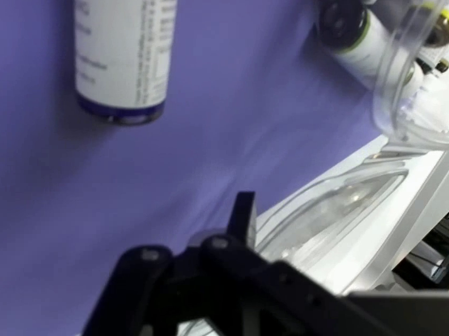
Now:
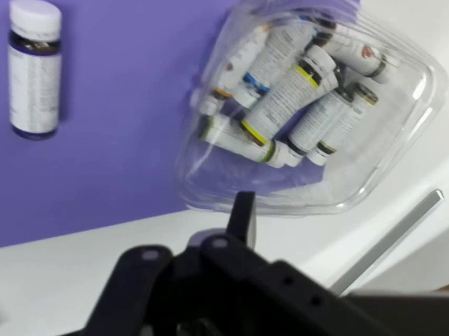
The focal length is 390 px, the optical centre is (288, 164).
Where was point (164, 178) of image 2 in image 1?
[266, 156]
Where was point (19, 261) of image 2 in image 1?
out of view
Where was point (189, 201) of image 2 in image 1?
[288, 183]
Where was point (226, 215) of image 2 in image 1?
[319, 190]
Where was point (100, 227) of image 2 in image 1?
hidden
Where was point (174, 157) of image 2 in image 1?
[281, 118]
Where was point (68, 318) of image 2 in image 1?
out of view
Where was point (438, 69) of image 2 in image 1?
out of view
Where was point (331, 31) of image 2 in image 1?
out of view
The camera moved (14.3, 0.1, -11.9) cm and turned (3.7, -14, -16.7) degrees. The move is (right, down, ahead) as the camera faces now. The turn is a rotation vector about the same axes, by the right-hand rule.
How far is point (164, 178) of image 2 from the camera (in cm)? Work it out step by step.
Match in image 1: (266, 156)
Lens distortion: small
Without the rotation = (266, 156) rotated by (-3.7, 14, 16.7) degrees = (360, 189)
Shift in x = 360 - 164 = 196 px
Pixels from centre = 360 - 288 = 72 px
Depth = (focal length × move right - pixels from centre × move ahead) / shift = (390 × 14.3 - 72 × (-11.9)) / 196 = (5577 - (-856.8)) / 196 = 6433.8 / 196 = 32.8 cm
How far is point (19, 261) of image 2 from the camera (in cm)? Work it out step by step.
Match in image 1: out of view, so can't triangulate
Depth by eye ≈ 32.9 cm
